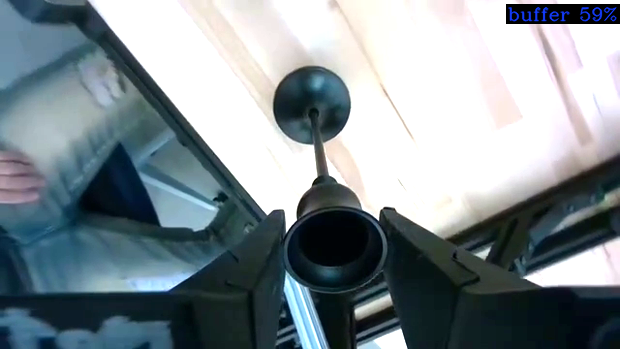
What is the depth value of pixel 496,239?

310 millimetres

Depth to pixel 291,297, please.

351 millimetres

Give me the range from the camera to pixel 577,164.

306 millimetres

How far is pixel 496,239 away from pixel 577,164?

108 millimetres

